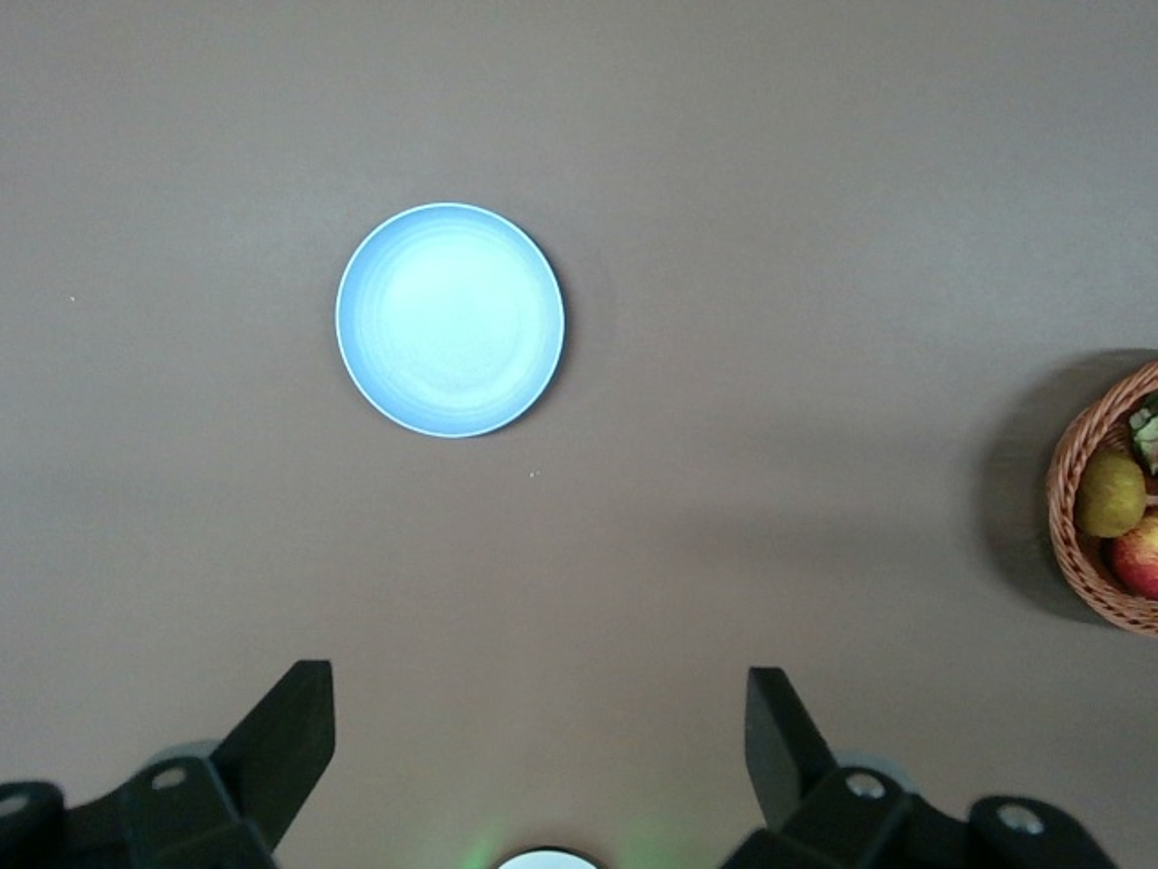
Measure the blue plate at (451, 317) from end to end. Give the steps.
Real span ≈ 20.0 cm
Opposite edges: (450, 203), (450, 437)
Span in pixels = 437 - 203 = 234 px
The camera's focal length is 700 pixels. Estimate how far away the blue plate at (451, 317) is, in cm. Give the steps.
Distance = focal length × real span / span in pixels = 700 × 20.0 / 234 = 59.8 cm
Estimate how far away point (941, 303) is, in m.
0.60
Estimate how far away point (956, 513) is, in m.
0.63
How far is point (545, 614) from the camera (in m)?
0.66
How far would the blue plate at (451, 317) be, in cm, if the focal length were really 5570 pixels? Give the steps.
Distance = focal length × real span / span in pixels = 5570 × 20.0 / 234 = 476.1 cm
